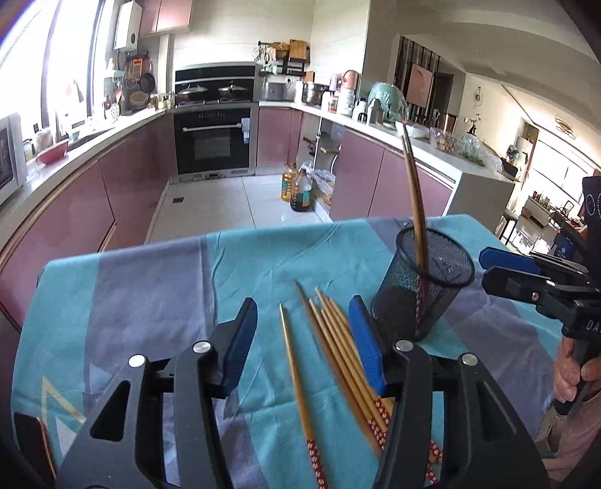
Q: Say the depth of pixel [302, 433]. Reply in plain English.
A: Looking through the camera, pixel [302, 433] is about 138 mm away.
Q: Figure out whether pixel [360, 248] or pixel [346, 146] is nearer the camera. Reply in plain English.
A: Measured from the camera, the closer of pixel [346, 146] and pixel [360, 248] is pixel [360, 248].
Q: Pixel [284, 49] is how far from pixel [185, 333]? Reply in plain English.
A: Going straight from pixel [185, 333] to pixel [284, 49] covers 2872 mm.
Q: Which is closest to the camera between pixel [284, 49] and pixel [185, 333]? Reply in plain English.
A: Looking at pixel [284, 49] and pixel [185, 333], the camera sits closer to pixel [185, 333].
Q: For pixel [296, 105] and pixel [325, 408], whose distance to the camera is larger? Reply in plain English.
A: Comparing pixel [325, 408] and pixel [296, 105], the more distant object is pixel [296, 105].
